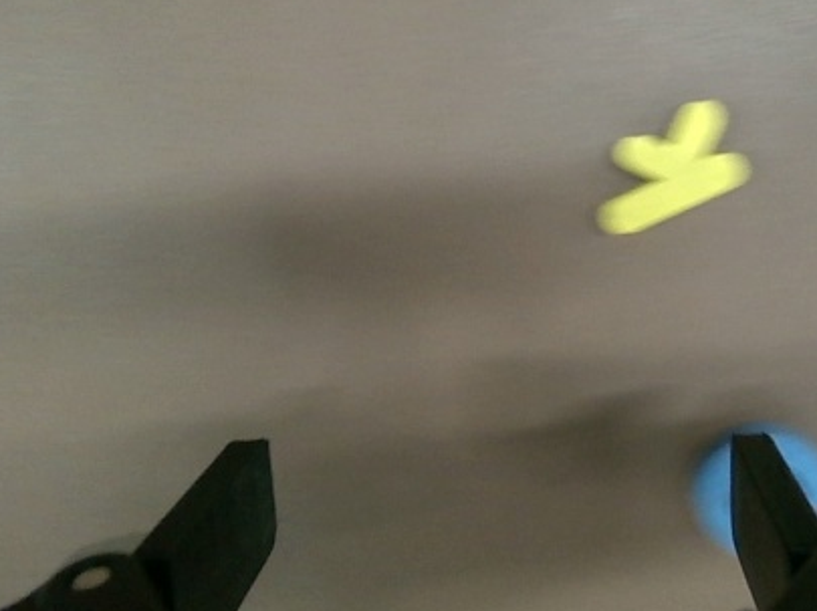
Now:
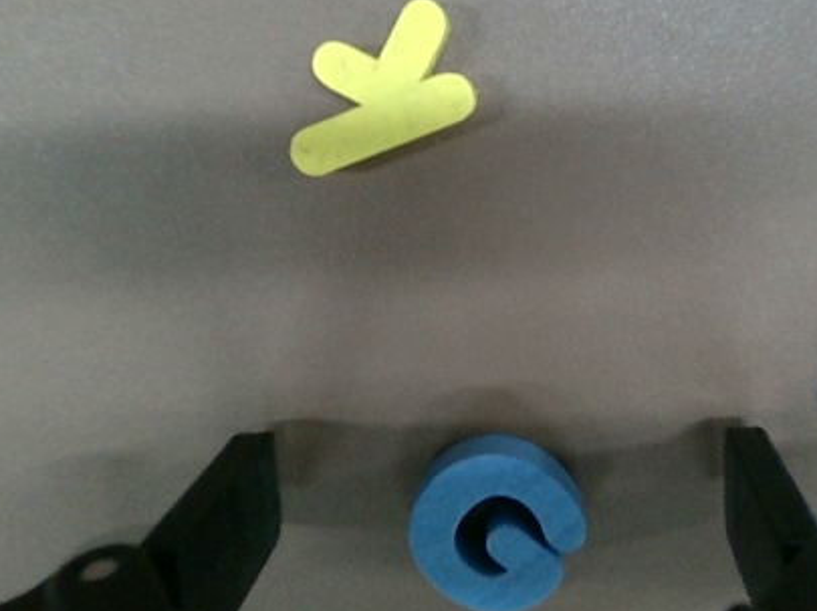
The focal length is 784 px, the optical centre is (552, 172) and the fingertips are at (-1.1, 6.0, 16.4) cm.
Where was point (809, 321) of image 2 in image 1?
out of view
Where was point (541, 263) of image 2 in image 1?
[790, 288]
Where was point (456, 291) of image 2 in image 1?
[724, 312]
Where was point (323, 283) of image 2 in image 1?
[621, 312]
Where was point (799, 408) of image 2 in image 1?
out of view
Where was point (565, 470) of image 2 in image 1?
[813, 443]
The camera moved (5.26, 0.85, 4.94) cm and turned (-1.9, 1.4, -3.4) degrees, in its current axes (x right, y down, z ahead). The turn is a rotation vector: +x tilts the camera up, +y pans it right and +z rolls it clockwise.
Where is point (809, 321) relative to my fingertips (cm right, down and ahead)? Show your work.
Same point in image 1: out of view, so can't triangulate
Depth by eye ≈ 14.5 cm
Right of the camera = (x - centre x) × depth / focal length = (809 - 552) × 14.5 / 784 = 4.8 cm
Down from the camera = (y - centre y) × depth / focal length = (321 - 172) × 14.5 / 784 = 2.8 cm
From the fingertips = (right, down, depth) - fingertips = (4.8, 2.8, 14.5) - (-1.1, 6.0, 16.4) = (5.9, -3.2, -1.9) cm
Is that point where the fingertips would close? no
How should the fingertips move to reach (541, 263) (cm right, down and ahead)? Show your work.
Same point in image 1: (790, 288)
Lens distortion: small
Without the rotation = (790, 288) rotated by (1.9, -1.4, 3.4) degrees = (762, 274)
Shift in x = 762 - 541 = 221 px
Pixels from centre = 762 - 552 = 210 px
Depth = (focal length × move right - pixels from centre × move ahead) / shift = (784 × 5.26 - 210 × 4.94) / 221 = (4123.84 - 1037.4) / 221 = 3086.44 / 221 = 14.0 cm
Right of the camera = (x - centre x) × depth / focal length = (541 - 552) × 14.0 / 784 = -0.2 cm
Down from the camera = (y - centre y) × depth / focal length = (263 - 172) × 14.0 / 784 = 1.6 cm
From the fingertips = (right, down, depth) - fingertips = (-0.2, 1.6, 14.0) - (-1.1, 6.0, 16.4) = (0.9, -4.4, -2.4) cm
Is that point where the fingertips would close? no
